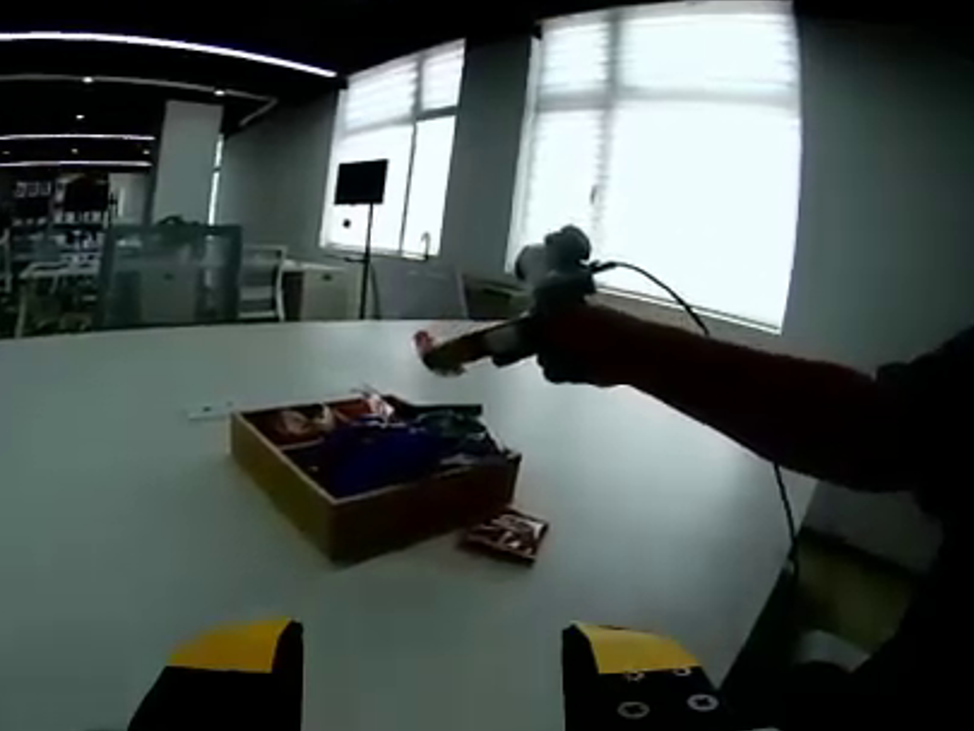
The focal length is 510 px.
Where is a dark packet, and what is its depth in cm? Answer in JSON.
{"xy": [506, 535], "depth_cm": 39.6}
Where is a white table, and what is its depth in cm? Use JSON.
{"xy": [37, 506], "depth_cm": 32.3}
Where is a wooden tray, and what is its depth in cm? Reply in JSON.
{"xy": [373, 477], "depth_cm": 37.5}
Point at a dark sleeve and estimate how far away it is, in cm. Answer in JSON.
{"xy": [758, 405], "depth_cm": 34.7}
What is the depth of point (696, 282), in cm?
224.0
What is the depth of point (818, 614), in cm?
132.0
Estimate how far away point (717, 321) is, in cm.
214.4
